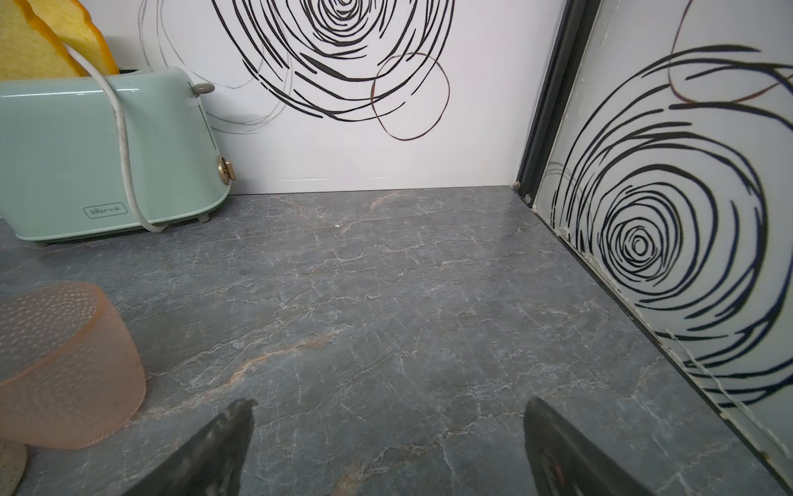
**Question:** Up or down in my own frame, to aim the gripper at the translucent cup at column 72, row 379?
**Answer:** down

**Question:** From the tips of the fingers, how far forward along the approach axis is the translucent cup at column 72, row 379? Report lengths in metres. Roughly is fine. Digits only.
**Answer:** 0.04

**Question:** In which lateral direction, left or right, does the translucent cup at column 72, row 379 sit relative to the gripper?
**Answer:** left

